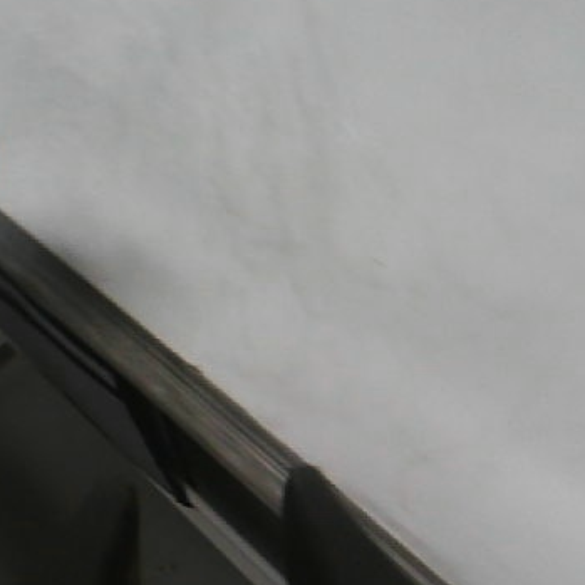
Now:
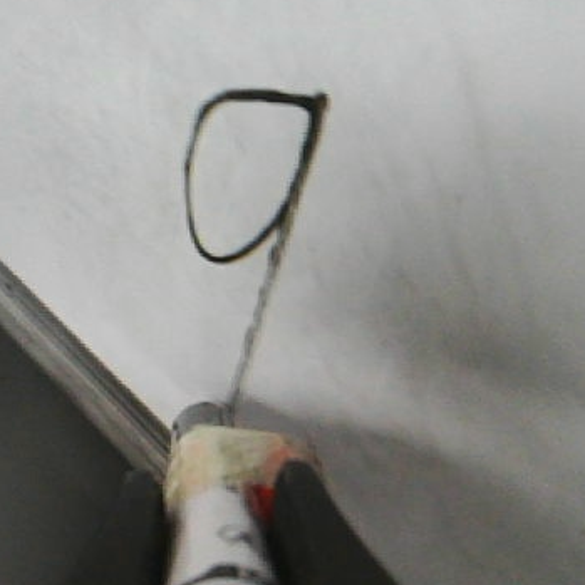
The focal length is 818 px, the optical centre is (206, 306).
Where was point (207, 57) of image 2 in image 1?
[168, 4]
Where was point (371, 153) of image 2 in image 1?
[267, 45]
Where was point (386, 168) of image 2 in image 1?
[276, 52]
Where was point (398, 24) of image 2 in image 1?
out of view
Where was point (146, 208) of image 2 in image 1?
[116, 120]
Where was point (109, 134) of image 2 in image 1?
[95, 72]
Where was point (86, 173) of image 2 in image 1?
[73, 105]
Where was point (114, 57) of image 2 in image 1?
[106, 16]
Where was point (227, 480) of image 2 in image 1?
moved
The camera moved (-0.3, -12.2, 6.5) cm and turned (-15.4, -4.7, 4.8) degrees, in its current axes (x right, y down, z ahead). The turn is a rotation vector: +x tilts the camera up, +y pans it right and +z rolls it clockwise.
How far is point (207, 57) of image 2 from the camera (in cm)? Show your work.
Match in image 1: (168, 4)
Lens distortion: small
Without the rotation = (168, 4) rotated by (15.4, 4.7, -4.8) degrees = (196, -278)
Disparity in y = -278 − 57 = -335 px
Pixels from centre = -278 − 306 = -584 px
Depth = (focal length × move down − pixels from centre × move ahead) / disparity = (818 × (-12.2) − (-584) × 6.5) / (-335) = (-9979.6 − (-3796)) / (-335) = -6183.6 / (-335) = 18.5 cm
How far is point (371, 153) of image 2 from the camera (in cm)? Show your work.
Match in image 1: (267, 45)
Lens distortion: small
Without the rotation = (267, 45) rotated by (15.4, 4.7, -4.8) degrees = (313, -239)
Disparity in y = -239 − 153 = -392 px
Pixels from centre = -239 − 306 = -545 px
Depth = (focal length × move down − pixels from centre × move ahead) / disparity = (818 × (-12.2) − (-545) × 6.5) / (-392) = (-9979.6 − (-3542.5)) / (-392) = -6437.1 / (-392) = 16.4 cm
